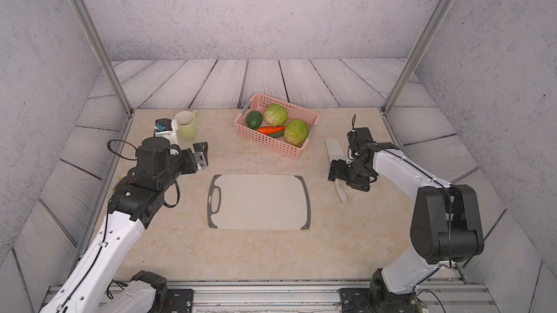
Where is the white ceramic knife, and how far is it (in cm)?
(335, 152), 108.2 cm
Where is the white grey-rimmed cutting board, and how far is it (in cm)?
(265, 201), 95.2 cm
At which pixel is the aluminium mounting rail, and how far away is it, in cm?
(456, 303), 75.8 cm
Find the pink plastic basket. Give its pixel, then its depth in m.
(257, 102), 1.216 m
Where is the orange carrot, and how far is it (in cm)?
(265, 130), 112.8 cm
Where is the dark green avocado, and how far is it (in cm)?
(254, 120), 114.9 cm
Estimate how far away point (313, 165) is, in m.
1.049
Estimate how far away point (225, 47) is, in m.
1.040
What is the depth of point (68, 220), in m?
0.856
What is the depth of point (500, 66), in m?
0.721
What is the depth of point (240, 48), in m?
1.041
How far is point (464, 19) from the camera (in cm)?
83.9
